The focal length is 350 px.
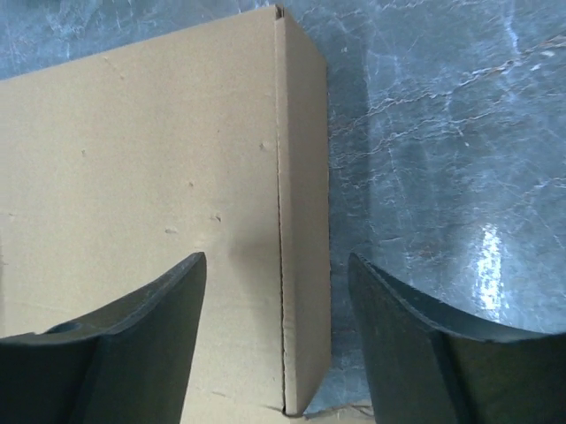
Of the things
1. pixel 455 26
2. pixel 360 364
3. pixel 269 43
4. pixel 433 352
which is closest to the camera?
pixel 433 352

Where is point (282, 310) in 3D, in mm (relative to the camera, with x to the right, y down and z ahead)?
(1, 44, 155)

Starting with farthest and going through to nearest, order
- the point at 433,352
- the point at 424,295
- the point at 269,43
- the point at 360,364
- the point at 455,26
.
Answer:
the point at 360,364 → the point at 455,26 → the point at 269,43 → the point at 424,295 → the point at 433,352

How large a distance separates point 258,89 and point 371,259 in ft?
0.367

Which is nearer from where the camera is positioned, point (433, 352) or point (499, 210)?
point (433, 352)

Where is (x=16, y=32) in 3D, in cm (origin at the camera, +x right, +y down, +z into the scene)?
(-25.0, -17.1, 32.4)

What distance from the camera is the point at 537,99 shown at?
161mm

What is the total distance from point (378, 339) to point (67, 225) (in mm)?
197

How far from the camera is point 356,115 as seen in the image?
197mm

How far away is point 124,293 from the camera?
194mm

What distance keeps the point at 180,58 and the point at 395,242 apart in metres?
0.148

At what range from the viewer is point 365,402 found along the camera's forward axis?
0.672ft

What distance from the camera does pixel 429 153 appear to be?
0.598 feet

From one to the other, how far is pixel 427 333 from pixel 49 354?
0.067m

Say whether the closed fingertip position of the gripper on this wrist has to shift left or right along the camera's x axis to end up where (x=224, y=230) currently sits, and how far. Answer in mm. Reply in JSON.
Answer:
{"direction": "left", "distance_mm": 25}

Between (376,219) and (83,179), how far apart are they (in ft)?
0.568

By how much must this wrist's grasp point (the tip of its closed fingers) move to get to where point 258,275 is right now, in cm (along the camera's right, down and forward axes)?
(-0.8, 0.8, 0.9)

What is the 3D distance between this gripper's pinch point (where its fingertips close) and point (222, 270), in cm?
3.2

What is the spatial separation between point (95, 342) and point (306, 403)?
0.435 feet

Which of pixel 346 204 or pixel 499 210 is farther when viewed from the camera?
pixel 346 204

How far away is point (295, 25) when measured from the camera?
0.159m

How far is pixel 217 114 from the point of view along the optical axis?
0.535ft

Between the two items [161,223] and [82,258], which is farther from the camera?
[82,258]

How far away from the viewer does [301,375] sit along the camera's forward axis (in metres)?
0.159

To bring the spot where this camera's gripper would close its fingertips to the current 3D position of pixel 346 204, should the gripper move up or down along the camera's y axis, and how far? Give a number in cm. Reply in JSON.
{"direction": "up", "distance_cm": 2.6}

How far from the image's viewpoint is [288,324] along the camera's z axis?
153 mm

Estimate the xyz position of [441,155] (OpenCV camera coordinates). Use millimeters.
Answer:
(84, -30, 180)
